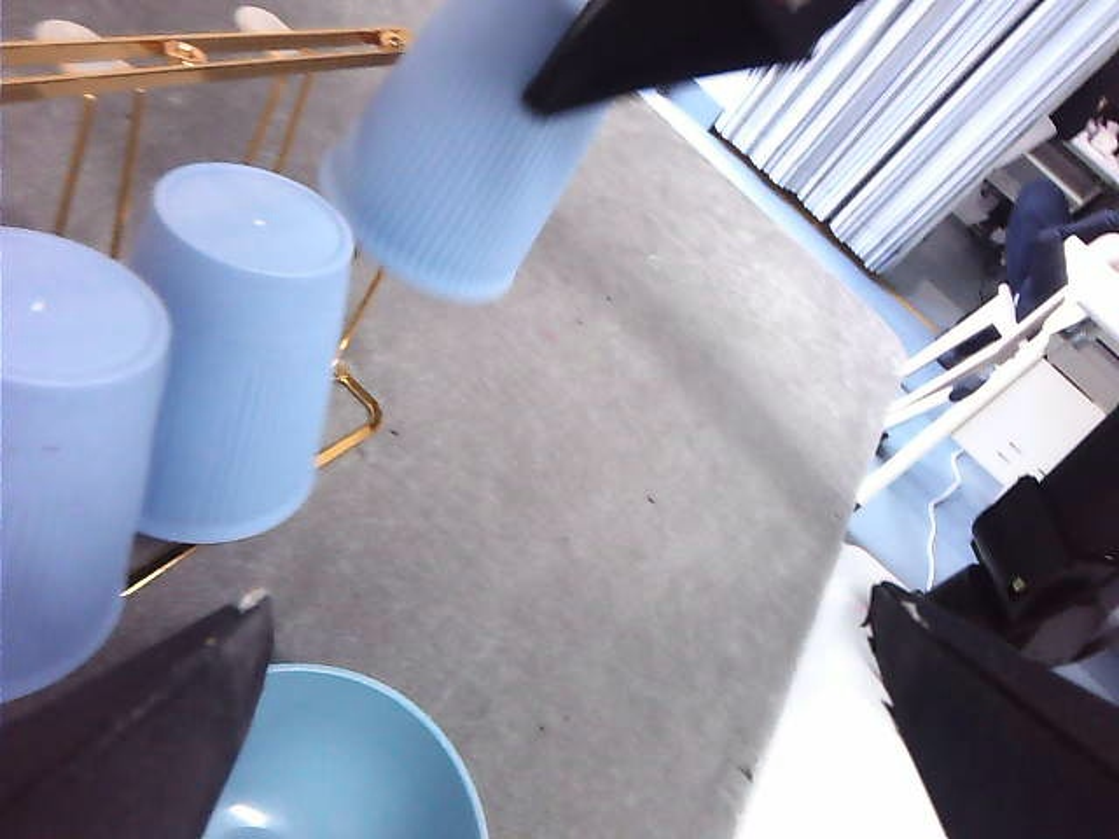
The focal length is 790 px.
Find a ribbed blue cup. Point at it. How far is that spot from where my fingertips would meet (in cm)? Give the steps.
Where the fingertips would meet: pixel (578, 610), depth ≈ 12.3 cm
Ribbed blue cup: pixel (448, 175), depth ≈ 19.8 cm
Forward = object depth - fingertip depth = 19.8 - 12.3 = 7.5 cm
Right of the fingertips ≈ -3.2 cm
Down from the fingertips ≈ -9.1 cm
Straight-line distance = √(forward² + right² + down²) = √(7.5² + (-3.2)² + (-9.1)²) = 12.2 cm
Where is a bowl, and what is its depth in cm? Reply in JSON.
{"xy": [340, 761], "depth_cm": 27.3}
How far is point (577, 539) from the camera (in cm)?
43.7
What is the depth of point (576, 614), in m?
0.403
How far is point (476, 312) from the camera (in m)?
0.513
